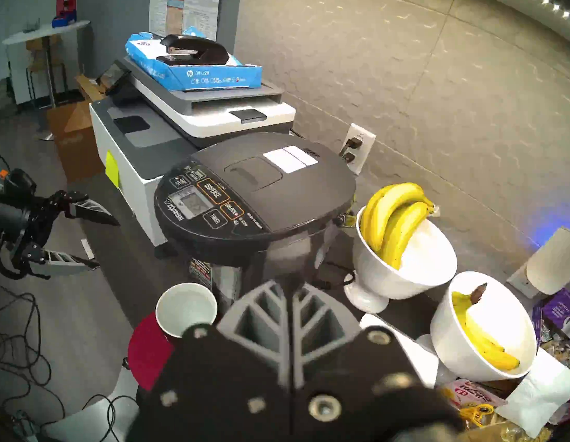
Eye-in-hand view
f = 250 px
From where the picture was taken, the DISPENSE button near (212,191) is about 28.4 centimetres away.
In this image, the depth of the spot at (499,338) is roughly 43.5 centimetres.
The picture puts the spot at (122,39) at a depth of 147.8 centimetres.
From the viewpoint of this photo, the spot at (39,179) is 175.2 centimetres away.
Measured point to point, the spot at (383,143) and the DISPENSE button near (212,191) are 47.4 centimetres apart.
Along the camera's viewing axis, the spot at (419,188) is 52.3 centimetres out.
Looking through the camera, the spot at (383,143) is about 59.4 centimetres away.
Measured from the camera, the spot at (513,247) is 47.5 centimetres away.
